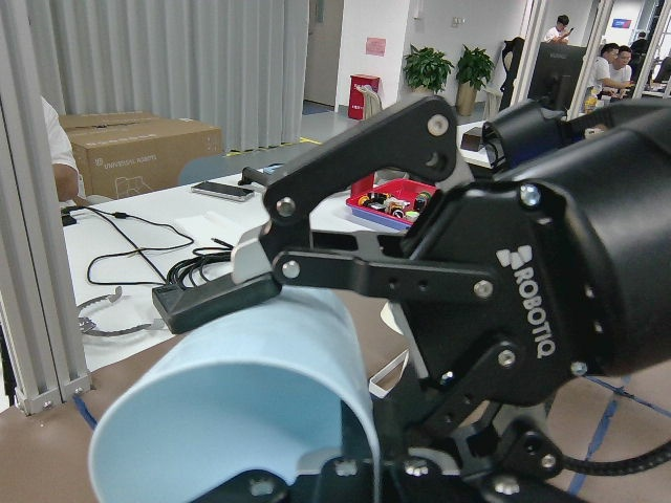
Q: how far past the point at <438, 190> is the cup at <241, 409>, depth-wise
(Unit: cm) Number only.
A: 2.3
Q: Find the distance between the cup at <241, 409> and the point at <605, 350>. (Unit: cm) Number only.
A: 12.1
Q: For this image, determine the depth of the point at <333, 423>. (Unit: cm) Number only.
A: 18.3
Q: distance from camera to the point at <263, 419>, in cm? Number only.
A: 17.9
